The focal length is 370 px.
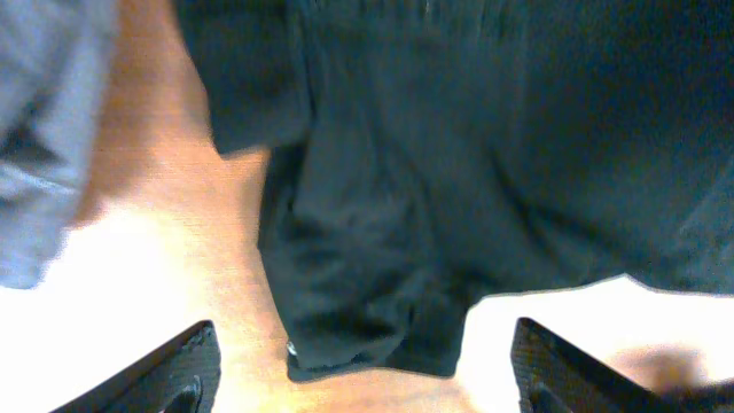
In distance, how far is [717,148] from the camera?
0.315 metres

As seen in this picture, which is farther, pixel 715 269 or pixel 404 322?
pixel 715 269

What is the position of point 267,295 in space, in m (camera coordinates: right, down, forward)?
(-0.076, 0.067, 0.283)

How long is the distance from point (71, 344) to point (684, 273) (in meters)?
0.515

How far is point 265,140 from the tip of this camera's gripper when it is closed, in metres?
0.167

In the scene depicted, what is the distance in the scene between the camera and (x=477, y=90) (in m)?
0.258

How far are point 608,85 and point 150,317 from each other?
38.0 centimetres

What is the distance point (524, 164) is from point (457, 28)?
11.3 centimetres

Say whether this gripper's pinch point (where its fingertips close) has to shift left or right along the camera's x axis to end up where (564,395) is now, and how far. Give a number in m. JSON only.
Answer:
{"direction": "right", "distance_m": 0.039}

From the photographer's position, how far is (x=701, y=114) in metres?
0.300

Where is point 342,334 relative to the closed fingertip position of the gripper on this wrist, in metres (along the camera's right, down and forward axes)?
(-0.018, 0.058, 0.175)

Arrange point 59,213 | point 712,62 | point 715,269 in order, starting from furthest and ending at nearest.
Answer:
point 715,269
point 712,62
point 59,213

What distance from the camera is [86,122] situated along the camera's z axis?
18.4cm

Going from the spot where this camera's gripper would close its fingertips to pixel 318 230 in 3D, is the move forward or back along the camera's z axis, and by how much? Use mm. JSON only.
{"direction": "forward", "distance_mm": 167}

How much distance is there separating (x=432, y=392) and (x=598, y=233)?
0.687 feet

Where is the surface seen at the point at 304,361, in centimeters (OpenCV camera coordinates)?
(-4.6, 11.2, 26.8)

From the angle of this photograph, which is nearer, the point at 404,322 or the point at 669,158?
the point at 404,322

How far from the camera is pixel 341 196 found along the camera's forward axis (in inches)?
10.13

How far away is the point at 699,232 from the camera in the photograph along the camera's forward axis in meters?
0.340

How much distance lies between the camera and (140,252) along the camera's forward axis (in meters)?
0.252

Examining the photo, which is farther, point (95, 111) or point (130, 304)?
point (130, 304)

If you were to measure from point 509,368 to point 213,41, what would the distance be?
37.5 centimetres

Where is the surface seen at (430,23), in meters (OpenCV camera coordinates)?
(0.040, -0.117, 0.236)

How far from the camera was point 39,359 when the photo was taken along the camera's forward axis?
265 millimetres

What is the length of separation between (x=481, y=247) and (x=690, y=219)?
0.211 meters

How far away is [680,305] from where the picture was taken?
38.3cm

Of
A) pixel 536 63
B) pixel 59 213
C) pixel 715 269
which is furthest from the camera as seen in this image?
pixel 715 269
